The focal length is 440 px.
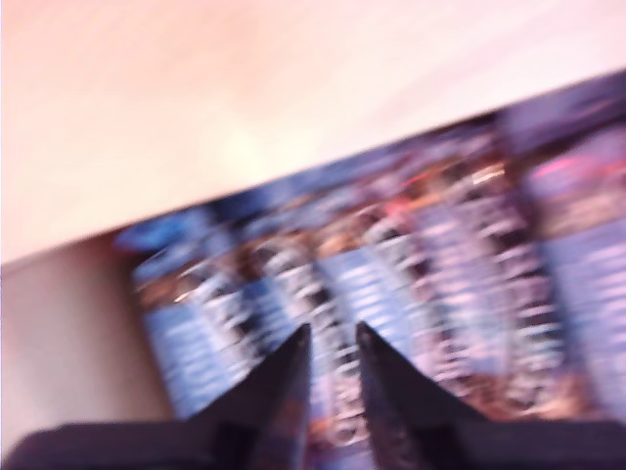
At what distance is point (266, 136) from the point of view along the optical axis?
94mm

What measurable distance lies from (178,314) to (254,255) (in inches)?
1.50

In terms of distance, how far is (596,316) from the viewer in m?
0.141

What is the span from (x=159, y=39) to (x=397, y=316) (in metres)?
0.128

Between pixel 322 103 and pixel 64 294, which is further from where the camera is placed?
pixel 64 294

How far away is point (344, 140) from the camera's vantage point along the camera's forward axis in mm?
93

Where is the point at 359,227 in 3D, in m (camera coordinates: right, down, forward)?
(0.015, -0.005, 0.170)

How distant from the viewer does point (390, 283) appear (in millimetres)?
170

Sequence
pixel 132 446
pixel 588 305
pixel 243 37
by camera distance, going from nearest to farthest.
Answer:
pixel 132 446
pixel 243 37
pixel 588 305

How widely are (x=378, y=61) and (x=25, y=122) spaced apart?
7.6 cm

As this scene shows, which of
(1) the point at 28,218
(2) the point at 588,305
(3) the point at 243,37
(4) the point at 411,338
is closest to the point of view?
(3) the point at 243,37

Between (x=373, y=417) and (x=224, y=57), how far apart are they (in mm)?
89

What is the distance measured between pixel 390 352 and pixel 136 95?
0.081 metres

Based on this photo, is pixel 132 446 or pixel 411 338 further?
pixel 411 338

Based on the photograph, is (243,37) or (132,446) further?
(243,37)

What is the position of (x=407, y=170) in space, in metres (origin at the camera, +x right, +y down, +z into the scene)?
(0.031, -0.025, 0.157)

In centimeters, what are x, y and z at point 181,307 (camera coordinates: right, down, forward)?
(-5.4, 2.6, 17.4)

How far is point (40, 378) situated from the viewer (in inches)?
5.40

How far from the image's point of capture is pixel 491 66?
0.080 m

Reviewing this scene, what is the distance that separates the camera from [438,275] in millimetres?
163

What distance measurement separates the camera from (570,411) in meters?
0.157

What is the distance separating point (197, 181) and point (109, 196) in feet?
0.078

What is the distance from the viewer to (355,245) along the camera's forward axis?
0.172 metres
